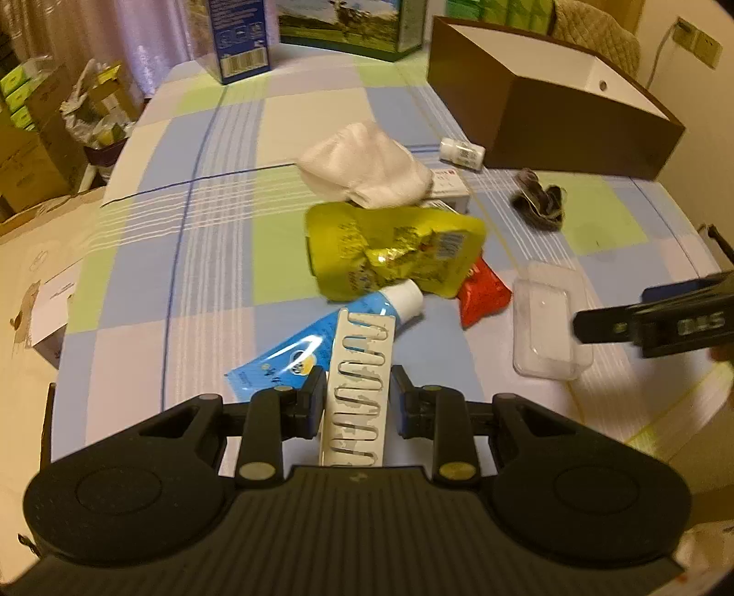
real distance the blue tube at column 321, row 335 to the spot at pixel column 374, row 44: 55 cm.
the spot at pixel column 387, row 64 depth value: 50 cm.
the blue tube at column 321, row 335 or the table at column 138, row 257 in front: The blue tube.
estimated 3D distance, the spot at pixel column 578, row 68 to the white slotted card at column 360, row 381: 68 cm.
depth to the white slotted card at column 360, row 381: 14 cm.
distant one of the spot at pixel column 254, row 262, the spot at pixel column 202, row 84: The spot at pixel column 202, row 84.
